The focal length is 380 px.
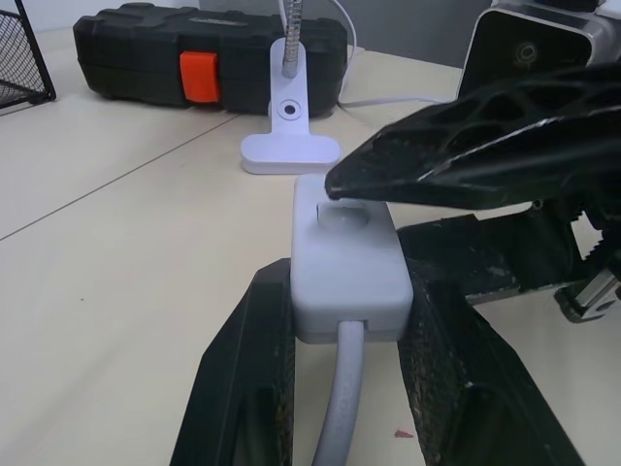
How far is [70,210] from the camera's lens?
235 mm

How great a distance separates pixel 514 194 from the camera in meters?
0.069

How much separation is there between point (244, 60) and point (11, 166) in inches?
7.68

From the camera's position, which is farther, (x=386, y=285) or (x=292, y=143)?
(x=292, y=143)

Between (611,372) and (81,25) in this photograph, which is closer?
(611,372)

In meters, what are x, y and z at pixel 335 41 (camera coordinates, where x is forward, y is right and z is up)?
(0.355, 0.023, 0.181)

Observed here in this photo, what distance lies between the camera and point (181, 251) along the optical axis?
0.213 m

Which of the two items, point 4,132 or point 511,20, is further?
point 4,132

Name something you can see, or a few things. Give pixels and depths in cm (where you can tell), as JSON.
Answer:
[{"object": "cord", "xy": [340, 408]}, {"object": "white switch", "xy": [345, 258], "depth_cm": 8.3}]

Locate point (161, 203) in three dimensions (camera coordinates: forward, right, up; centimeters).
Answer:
(24.7, -9.7, 2.0)

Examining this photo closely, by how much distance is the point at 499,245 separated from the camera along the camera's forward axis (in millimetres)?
123

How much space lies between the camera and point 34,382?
0.150 metres

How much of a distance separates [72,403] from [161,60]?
0.938 ft

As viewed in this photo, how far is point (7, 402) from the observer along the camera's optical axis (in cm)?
14.4

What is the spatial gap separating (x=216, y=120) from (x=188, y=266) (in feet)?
0.632

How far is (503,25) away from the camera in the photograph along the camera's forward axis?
0.119 m

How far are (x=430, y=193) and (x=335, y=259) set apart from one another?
0.024m

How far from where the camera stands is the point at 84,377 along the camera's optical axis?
15.4 centimetres
